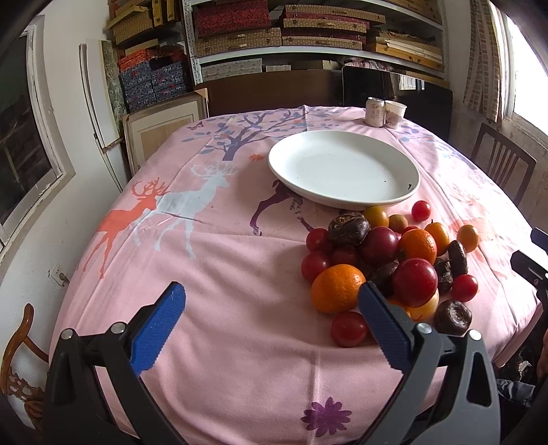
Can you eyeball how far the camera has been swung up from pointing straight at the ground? 48 deg
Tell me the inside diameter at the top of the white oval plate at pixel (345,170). 24.7 centimetres
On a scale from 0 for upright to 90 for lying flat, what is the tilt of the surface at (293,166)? 75 deg
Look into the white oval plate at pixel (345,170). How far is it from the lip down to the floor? 3.1 centimetres
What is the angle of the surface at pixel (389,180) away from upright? 84 deg
